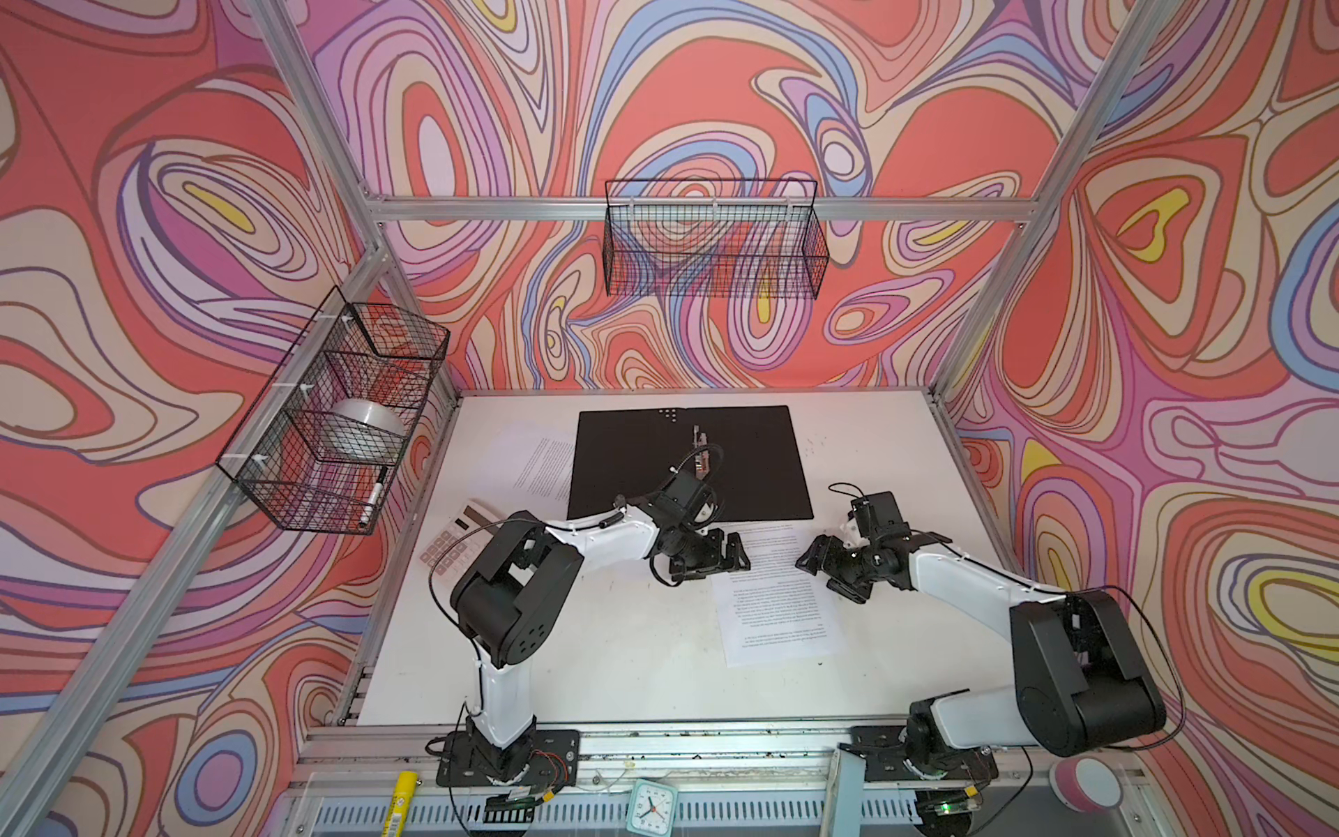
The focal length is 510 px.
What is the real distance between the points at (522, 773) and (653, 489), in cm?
53.2
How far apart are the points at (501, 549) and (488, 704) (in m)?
0.199
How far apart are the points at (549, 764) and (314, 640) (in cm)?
41.6
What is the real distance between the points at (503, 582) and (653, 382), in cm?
81.1
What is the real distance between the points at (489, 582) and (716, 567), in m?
0.399
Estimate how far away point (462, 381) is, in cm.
123.8
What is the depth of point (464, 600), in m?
0.512
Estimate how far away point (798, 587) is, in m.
0.926
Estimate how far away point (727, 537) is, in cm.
85.9
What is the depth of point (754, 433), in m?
1.145
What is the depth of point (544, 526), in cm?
54.2
